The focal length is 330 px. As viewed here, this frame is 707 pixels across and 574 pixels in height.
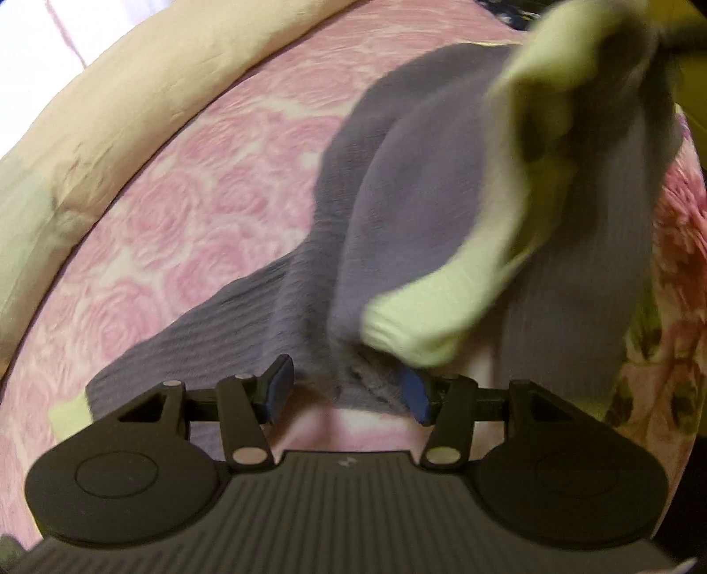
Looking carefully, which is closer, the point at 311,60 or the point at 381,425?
the point at 381,425

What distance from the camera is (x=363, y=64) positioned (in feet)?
1.339

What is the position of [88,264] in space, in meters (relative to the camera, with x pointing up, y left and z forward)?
(0.027, 0.330, 0.319)

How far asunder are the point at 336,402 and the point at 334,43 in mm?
560

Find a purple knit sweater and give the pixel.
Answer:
(424, 194)

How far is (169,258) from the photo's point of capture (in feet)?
0.982

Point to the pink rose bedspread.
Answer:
(212, 212)

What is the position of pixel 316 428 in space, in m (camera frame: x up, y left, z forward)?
(-0.096, 0.022, 0.207)

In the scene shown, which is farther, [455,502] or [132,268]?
[132,268]

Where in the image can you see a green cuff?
[71, 413]

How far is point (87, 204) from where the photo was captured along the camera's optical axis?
12.75 inches

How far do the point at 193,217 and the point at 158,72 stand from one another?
0.900 ft

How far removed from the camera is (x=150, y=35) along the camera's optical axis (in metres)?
0.470

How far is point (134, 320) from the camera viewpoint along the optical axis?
0.273 metres

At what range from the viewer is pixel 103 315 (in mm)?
282

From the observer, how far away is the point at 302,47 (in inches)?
18.33

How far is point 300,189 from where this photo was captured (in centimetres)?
30.9

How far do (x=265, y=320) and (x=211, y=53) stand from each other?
17.45 inches

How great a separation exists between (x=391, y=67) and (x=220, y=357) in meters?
0.430
